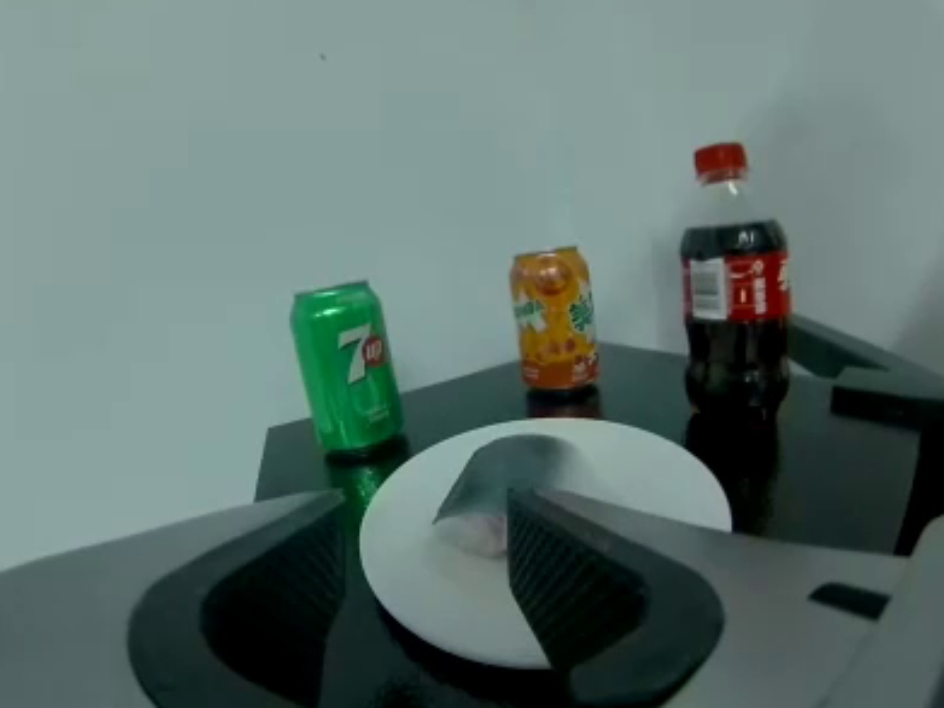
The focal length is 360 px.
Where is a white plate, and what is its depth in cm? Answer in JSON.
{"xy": [450, 595], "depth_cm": 11.1}
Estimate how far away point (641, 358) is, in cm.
32.1
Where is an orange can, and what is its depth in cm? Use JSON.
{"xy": [551, 283], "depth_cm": 26.6}
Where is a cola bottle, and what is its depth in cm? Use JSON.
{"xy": [735, 252], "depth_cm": 14.9}
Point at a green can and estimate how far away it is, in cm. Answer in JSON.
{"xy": [336, 325], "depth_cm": 22.8}
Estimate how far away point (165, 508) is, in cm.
27.7
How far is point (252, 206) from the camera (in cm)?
32.6
